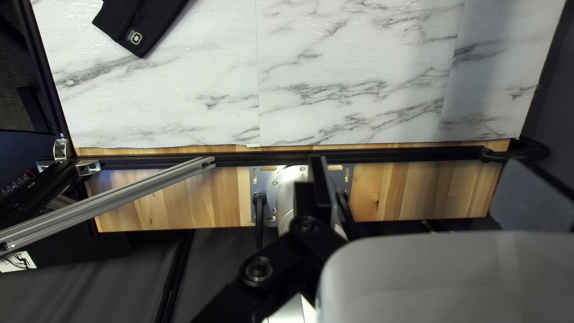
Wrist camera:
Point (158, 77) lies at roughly 47.8 centimetres from the camera.
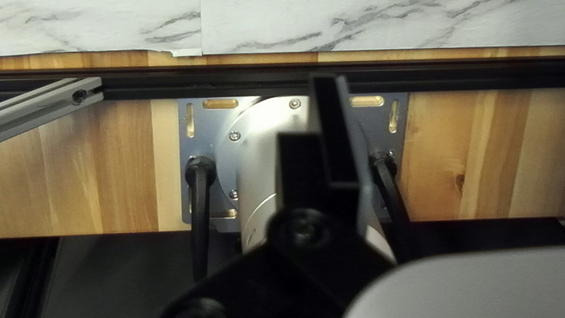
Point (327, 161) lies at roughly 11.8 centimetres from the camera.
